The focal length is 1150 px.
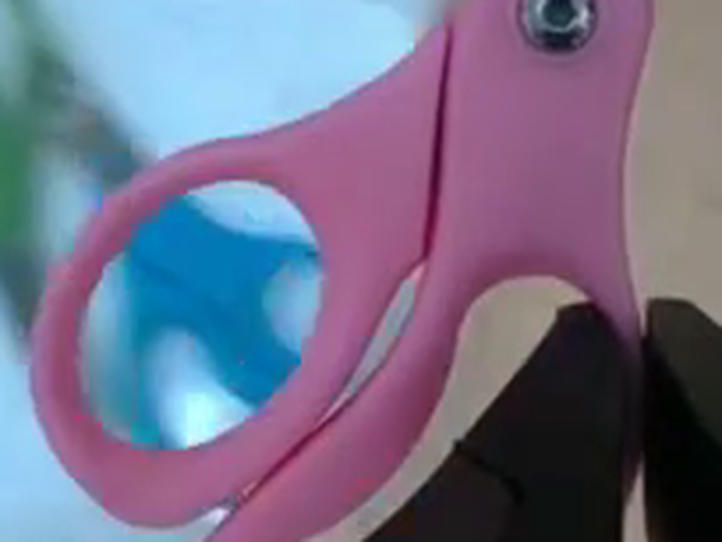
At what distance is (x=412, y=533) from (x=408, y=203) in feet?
0.15

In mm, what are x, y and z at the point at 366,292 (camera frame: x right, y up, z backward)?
(1, -2, -107)

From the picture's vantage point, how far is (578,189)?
101mm

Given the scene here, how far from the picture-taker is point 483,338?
254 mm

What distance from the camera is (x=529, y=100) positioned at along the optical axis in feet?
0.33

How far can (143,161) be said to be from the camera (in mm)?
269

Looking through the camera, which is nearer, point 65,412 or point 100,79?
point 65,412

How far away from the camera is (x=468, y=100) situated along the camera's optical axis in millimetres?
101

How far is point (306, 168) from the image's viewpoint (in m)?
0.11

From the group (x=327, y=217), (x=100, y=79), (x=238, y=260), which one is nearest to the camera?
(x=327, y=217)

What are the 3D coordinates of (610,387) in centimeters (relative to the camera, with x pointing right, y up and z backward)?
(1.9, -0.9, -8.4)

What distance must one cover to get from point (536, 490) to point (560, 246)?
37mm

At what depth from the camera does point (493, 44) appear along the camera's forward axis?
0.326 ft

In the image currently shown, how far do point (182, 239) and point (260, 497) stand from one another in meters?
0.15

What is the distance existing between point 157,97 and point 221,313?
0.06 m

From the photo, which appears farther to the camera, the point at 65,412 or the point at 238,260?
the point at 238,260

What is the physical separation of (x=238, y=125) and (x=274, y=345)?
0.05m

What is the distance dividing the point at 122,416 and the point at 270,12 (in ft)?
0.32

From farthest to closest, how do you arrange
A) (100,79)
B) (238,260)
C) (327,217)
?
(100,79)
(238,260)
(327,217)

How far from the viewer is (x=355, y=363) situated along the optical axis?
0.356 feet

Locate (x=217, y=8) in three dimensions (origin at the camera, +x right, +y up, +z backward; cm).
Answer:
(-3.3, 6.3, -27.7)

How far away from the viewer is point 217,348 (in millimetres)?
252
